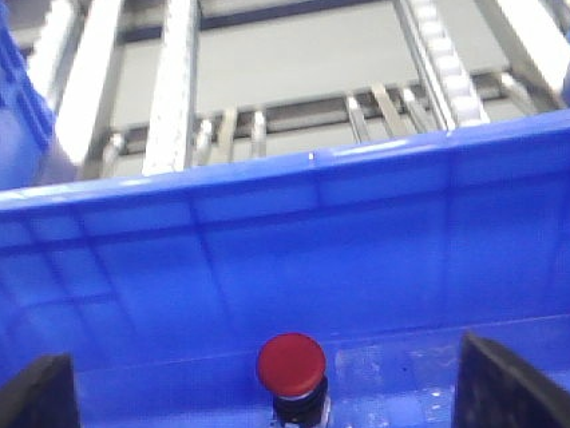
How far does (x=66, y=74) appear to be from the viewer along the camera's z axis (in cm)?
84.2

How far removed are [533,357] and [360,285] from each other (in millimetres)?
121

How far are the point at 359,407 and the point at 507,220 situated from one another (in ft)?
0.486

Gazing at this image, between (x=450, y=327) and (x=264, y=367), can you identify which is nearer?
(x=264, y=367)

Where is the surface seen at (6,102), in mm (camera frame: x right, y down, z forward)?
(-248, -99, 576)

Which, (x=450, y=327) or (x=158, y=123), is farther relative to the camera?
(x=158, y=123)

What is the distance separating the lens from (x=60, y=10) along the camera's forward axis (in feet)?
3.045

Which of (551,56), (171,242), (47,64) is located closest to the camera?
(171,242)

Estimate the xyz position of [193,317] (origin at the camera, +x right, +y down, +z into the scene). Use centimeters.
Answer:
(-5.9, 6.7, 42.5)

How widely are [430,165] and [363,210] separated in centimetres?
4.5

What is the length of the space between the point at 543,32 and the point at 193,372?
19.39 inches

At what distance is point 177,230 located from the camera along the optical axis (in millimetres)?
371

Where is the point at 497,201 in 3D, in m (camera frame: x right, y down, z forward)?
(0.117, -0.007, 0.372)

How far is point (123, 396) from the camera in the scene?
44.4cm

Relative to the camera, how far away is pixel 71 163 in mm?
635

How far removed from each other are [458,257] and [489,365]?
0.308 m

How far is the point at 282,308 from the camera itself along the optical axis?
1.389 ft

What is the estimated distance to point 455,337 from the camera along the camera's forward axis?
445mm

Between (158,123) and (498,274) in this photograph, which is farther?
(158,123)

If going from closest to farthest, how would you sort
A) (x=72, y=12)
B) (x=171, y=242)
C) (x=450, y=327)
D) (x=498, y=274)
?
(x=171, y=242), (x=498, y=274), (x=450, y=327), (x=72, y=12)

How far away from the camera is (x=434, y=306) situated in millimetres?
433

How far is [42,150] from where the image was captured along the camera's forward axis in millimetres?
644

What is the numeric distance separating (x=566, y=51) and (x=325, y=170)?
1.356 feet
